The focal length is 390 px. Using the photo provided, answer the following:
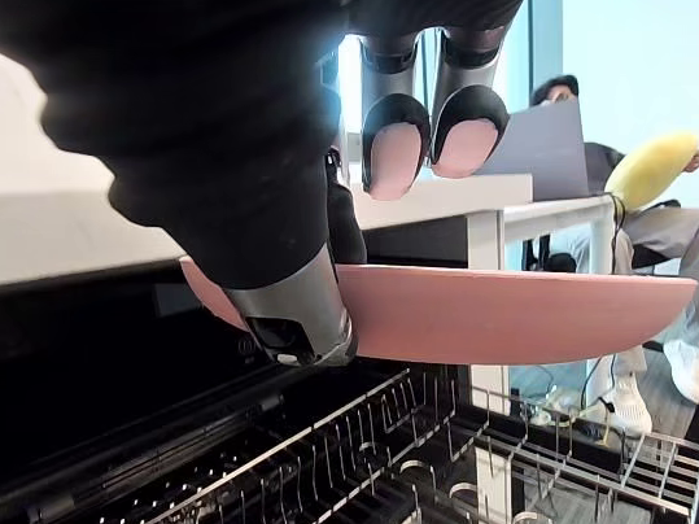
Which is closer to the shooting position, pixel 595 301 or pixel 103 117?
pixel 103 117

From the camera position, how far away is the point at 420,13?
7.2cm

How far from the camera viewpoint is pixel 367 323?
0.449ft

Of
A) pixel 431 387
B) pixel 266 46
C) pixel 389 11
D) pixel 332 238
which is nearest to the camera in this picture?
pixel 266 46

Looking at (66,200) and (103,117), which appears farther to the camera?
(66,200)

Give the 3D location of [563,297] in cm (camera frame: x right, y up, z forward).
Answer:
(6.9, -1.2, 13.1)

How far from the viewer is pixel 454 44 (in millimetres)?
109

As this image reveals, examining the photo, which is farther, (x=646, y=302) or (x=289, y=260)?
(x=646, y=302)

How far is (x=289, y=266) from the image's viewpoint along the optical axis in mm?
78

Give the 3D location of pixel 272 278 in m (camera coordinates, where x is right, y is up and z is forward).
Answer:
(-0.015, -0.003, 0.078)

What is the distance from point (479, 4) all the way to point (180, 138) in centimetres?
5.8

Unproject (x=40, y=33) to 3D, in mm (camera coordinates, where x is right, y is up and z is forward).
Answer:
(-34, 25, 42)

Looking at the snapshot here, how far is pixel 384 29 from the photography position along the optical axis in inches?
3.00

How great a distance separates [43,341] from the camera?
7.22 inches

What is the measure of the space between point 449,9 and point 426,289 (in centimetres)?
7.4

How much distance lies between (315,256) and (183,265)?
0.263ft

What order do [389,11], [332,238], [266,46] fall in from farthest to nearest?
1. [332,238]
2. [389,11]
3. [266,46]

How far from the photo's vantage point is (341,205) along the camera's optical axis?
11.6cm

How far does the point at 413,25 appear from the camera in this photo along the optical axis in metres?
0.076

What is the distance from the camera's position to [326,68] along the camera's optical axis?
0.066m

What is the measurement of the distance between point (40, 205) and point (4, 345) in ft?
0.289

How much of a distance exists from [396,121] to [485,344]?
0.275 ft

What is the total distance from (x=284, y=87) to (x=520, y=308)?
11.0 centimetres
